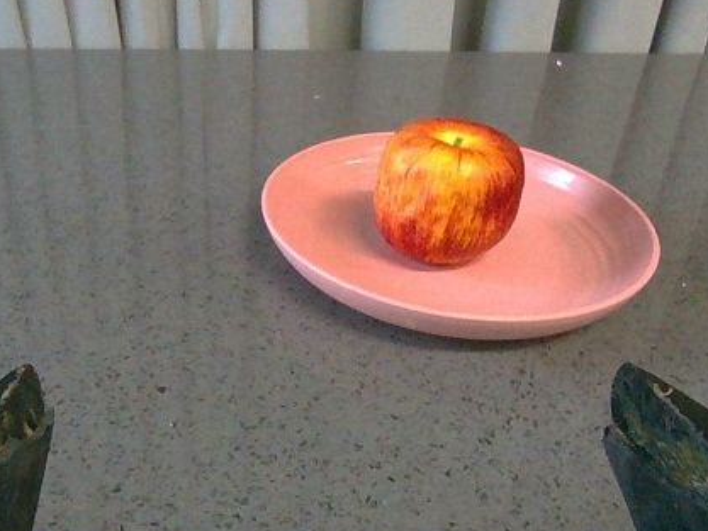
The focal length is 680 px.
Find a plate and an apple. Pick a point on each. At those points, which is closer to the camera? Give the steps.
Plate: pixel (588, 250), depth ≈ 34.8 cm
Apple: pixel (449, 190), depth ≈ 30.3 cm
Compare the depths: 30.3 < 34.8
Closer: apple
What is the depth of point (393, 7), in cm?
70.4
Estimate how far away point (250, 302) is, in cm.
31.7
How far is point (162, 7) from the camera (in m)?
0.703
